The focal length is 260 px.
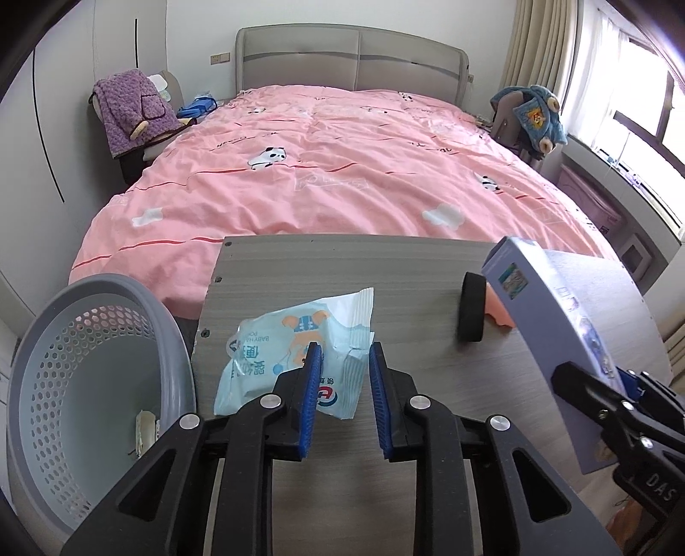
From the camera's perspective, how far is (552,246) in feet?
1.50

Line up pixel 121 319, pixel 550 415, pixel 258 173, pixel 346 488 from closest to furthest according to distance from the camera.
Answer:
pixel 346 488 → pixel 550 415 → pixel 121 319 → pixel 258 173

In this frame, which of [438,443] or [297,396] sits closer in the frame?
[438,443]

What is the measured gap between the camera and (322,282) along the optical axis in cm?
23.2

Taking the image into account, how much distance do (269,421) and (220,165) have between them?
24.90 inches

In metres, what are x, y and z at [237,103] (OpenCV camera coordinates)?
(-0.617, -1.091, 1.145)

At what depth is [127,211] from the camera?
1.309ft

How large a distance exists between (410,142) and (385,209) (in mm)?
448

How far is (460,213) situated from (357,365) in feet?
1.34

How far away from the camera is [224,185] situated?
1.494 feet

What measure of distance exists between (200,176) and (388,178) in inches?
15.82

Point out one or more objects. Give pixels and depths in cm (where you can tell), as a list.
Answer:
- bed (343,163): 53.3 cm
- table (420,282): 24.2 cm
- basket (86,385)
- wipes packet (296,342): 13.0 cm

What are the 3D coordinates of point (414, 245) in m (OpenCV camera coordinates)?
(0.076, -0.050, 0.274)

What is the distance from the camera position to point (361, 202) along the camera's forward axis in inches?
17.83

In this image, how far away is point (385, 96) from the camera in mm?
1462

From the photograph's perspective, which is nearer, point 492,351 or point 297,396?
point 297,396

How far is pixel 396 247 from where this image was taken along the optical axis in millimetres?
269

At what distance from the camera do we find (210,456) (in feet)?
0.20
